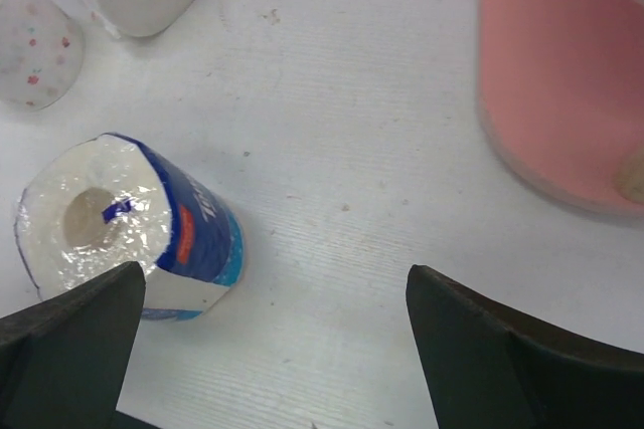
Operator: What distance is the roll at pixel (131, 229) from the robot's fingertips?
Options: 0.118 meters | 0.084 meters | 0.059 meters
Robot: 0.118 meters
